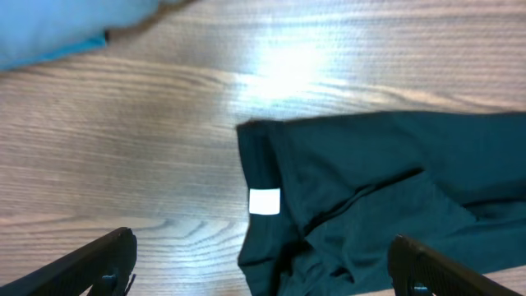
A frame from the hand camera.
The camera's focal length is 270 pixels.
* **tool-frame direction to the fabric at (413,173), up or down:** down
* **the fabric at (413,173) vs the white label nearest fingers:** the white label
